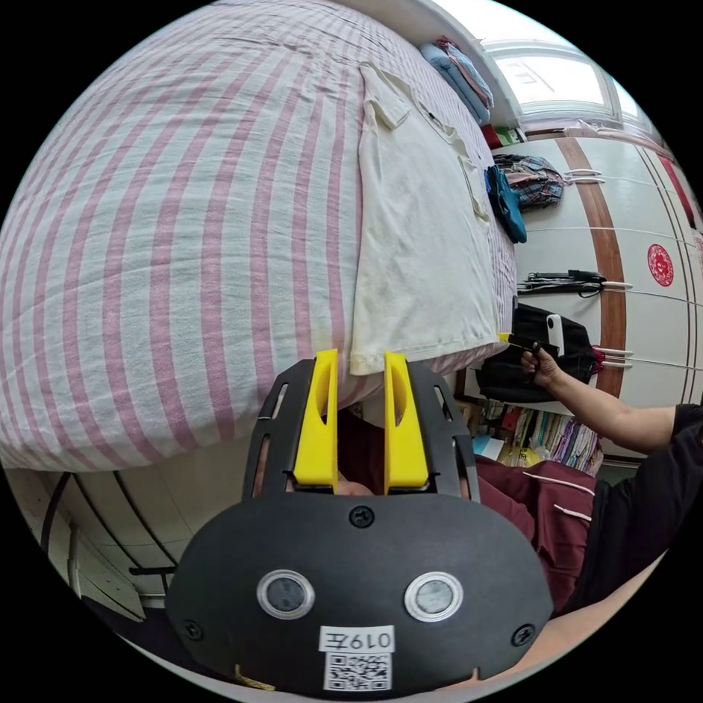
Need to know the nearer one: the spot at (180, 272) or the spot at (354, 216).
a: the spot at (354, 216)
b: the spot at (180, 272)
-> b
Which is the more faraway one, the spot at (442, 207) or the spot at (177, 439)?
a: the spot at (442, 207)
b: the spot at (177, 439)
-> a
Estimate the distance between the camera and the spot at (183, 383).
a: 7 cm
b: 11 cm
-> b
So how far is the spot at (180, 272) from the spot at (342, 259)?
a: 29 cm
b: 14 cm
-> b
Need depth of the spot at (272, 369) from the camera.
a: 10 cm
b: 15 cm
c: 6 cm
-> b
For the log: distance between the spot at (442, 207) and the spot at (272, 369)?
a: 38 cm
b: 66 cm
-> a
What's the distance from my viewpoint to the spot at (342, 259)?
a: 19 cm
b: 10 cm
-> a
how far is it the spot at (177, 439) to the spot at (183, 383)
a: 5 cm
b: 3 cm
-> a
